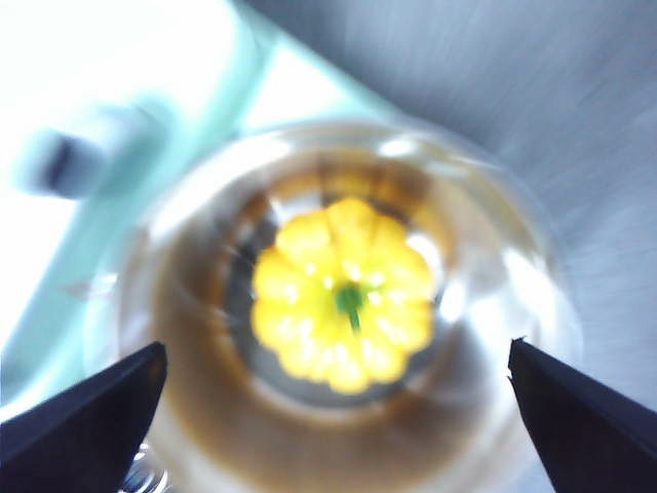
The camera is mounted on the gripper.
Input: From this vantage point, how far off is the yellow pumpkin? Use centimeters. Tell me briefly.
Output: 18.9 cm.
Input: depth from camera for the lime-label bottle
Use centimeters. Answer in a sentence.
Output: I'd need a view that shows the lime-label bottle, and this one doesn't.
